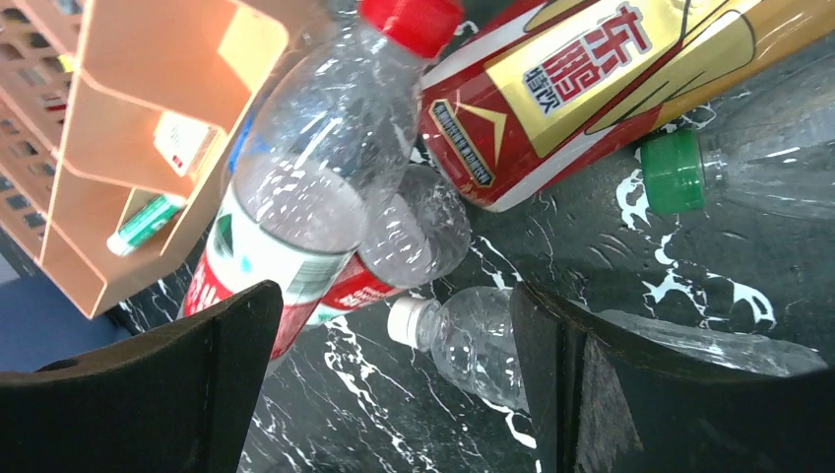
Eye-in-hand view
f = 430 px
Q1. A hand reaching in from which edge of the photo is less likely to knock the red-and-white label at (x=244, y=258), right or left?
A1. Right

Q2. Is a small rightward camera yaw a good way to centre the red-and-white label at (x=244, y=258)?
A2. No

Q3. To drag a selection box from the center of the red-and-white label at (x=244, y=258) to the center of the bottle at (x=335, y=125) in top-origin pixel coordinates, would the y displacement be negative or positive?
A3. Negative

